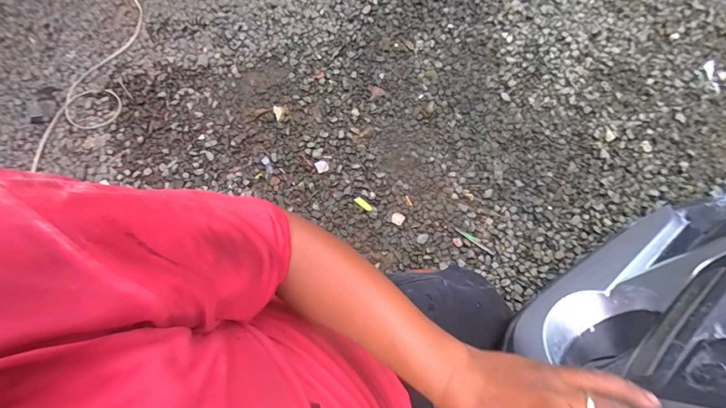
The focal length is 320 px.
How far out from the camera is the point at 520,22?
110.5 centimetres

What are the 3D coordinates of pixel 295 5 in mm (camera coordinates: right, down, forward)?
(-239, -700, 1133)

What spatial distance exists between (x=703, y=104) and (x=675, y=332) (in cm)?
110.1

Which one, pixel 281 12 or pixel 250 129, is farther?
pixel 281 12

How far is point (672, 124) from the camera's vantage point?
99.1cm

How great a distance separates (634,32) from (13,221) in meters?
1.53

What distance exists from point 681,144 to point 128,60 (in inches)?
68.95

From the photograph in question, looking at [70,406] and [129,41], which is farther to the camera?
[129,41]

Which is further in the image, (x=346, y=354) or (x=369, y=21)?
(x=369, y=21)

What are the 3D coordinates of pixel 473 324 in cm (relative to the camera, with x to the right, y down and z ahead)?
(18.4, 20.0, 53.4)

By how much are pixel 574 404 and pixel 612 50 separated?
4.066 feet

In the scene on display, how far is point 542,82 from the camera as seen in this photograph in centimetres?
104.2

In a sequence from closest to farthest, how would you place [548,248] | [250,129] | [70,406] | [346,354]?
[70,406]
[346,354]
[548,248]
[250,129]

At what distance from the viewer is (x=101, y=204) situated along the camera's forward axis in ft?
0.58

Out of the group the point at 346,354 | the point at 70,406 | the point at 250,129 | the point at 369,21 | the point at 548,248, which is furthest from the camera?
the point at 369,21

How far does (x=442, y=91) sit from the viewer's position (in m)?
1.04

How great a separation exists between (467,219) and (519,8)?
78.7 cm

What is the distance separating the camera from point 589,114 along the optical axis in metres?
1.01

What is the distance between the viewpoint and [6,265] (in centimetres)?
13.0

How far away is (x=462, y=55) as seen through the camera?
1.08 metres

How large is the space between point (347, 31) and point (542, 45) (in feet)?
2.16

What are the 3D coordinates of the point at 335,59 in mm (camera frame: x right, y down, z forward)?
(-93, -481, 1072)

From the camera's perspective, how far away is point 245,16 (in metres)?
1.10
